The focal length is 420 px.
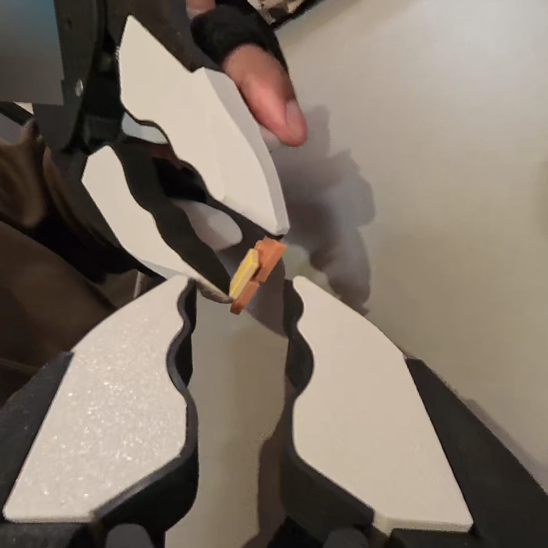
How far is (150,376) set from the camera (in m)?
0.09

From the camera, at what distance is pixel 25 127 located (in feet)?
1.18

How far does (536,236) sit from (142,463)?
5.78 inches

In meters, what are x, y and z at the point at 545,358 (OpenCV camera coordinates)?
(0.080, 0.026, 0.132)

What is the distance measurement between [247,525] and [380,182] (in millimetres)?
169

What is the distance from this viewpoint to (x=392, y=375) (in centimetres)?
9.1

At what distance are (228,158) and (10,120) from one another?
0.76 m

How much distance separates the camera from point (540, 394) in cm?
12.8

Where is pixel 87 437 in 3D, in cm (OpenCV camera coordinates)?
(-3.3, 2.9, 7.0)

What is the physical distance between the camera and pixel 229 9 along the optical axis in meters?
0.16

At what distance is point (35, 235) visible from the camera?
1.101ft

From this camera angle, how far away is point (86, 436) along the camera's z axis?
0.228ft

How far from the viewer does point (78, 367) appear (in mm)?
85

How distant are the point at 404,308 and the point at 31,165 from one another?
0.32 m

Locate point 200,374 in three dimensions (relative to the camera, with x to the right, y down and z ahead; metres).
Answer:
(-0.044, 0.060, 0.240)

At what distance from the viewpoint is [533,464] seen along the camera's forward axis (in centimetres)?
12.0
